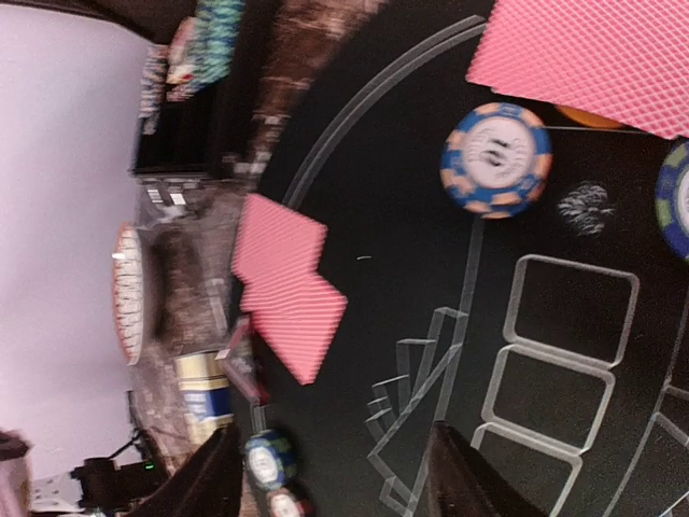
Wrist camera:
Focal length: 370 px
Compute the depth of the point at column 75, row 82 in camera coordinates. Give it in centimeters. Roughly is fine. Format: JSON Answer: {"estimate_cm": 47}
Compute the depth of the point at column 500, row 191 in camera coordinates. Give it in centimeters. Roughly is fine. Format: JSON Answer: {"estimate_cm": 12}
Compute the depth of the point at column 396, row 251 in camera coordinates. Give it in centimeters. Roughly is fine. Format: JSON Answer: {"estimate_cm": 17}
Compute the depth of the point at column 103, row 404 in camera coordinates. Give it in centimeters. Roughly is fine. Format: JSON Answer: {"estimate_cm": 62}
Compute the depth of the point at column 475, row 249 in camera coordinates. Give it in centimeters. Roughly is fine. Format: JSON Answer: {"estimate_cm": 14}
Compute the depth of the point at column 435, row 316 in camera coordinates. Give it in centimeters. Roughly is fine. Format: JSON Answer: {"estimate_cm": 16}
